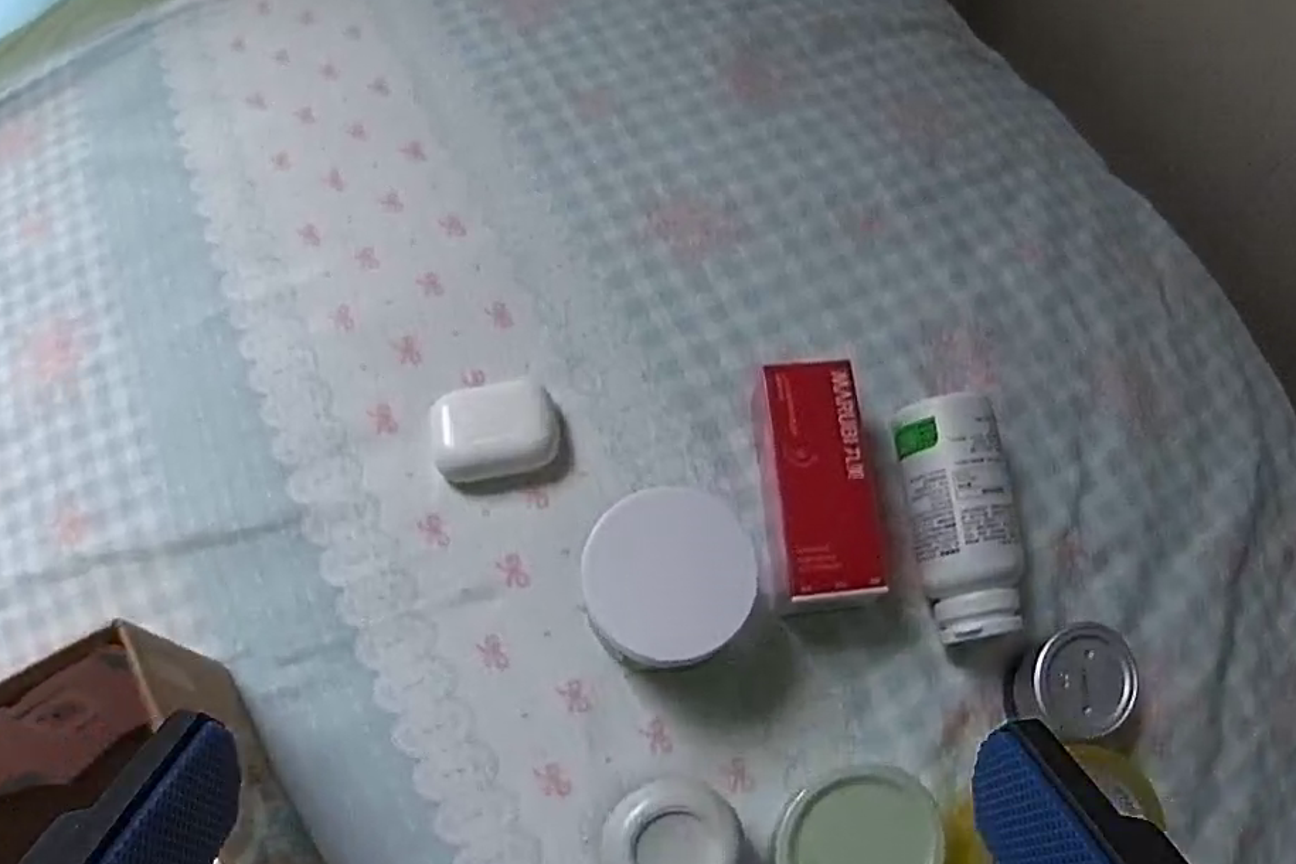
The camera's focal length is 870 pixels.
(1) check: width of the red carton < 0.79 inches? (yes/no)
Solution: No
